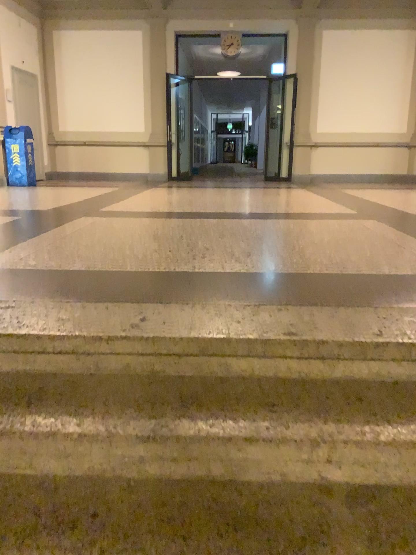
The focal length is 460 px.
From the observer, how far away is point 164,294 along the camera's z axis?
2016mm

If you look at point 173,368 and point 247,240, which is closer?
point 173,368

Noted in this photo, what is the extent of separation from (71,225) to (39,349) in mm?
2337

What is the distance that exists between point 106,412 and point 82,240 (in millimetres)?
1935

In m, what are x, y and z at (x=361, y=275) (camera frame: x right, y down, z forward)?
(0.79, 0.02, 2.34)

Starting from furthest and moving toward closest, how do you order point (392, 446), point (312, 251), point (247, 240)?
point (247, 240), point (312, 251), point (392, 446)

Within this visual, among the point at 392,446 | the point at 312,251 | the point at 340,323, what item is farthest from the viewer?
the point at 312,251

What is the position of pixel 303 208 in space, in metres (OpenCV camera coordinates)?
(0.96, -0.63, 4.58)

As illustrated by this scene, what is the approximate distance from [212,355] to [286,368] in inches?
10.1

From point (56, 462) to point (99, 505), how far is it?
0.19 metres

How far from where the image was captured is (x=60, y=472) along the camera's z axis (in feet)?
4.42

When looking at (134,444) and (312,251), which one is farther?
(312,251)

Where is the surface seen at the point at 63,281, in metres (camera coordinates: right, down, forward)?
(-0.67, 0.05, 2.15)

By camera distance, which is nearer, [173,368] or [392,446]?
[392,446]

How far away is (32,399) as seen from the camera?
4.89ft

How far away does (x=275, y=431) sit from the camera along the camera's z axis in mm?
1281

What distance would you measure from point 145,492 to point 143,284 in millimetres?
1054

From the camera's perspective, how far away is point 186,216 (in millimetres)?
4074

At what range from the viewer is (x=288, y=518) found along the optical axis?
1.19 metres

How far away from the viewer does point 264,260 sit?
260 cm

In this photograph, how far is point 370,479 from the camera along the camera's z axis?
1294mm

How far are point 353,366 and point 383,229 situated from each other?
2.43 meters

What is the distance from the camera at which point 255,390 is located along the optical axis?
152 centimetres
